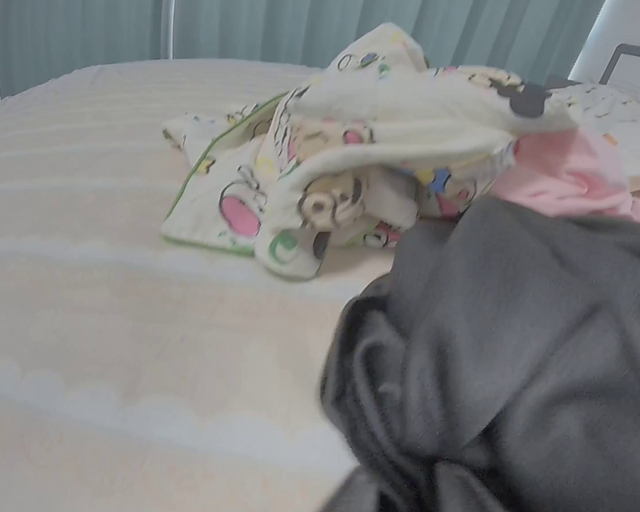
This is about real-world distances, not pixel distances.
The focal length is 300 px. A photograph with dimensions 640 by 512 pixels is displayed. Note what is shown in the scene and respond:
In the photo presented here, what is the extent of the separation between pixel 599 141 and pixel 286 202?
7.55 inches

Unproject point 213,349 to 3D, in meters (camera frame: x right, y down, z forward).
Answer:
(-0.042, 0.034, 0.112)

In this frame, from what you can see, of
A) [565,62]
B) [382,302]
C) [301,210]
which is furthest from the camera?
[565,62]

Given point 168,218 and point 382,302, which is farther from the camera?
point 168,218

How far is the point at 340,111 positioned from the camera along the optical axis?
11.9cm

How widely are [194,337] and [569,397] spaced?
132 millimetres

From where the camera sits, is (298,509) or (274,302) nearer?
(298,509)

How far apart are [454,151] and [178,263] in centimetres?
13.7

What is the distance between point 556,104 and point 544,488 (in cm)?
16.2

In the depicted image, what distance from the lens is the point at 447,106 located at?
116 mm

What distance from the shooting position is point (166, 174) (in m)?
0.225

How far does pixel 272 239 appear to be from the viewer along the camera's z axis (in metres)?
0.137

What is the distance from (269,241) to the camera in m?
0.138

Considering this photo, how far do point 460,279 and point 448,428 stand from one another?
0.044m

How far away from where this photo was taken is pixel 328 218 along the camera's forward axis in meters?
0.130

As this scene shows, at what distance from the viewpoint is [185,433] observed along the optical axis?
0.086m

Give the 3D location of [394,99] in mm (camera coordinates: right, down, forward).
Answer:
(28, -67, 118)

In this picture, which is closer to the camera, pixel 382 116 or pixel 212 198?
pixel 382 116

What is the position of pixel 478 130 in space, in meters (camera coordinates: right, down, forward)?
(0.065, -0.058, 0.114)

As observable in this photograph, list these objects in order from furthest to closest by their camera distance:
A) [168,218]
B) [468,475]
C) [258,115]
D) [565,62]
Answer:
[565,62] → [258,115] → [168,218] → [468,475]

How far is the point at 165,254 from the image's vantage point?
154 millimetres

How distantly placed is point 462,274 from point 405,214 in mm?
73

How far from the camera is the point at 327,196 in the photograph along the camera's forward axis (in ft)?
0.413
